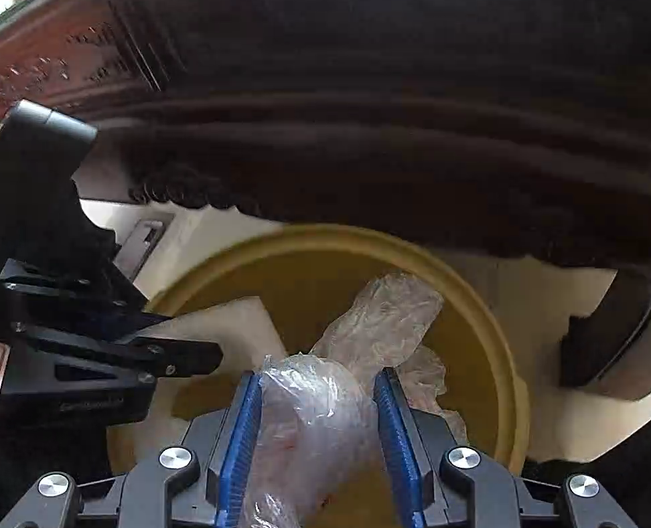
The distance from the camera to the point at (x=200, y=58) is 263 mm.
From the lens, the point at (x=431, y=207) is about 279 mm away.
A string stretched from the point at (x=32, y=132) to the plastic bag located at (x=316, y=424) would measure 114 mm.
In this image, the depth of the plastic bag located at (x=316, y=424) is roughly 111 mm.
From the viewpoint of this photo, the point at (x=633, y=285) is 259 mm away.
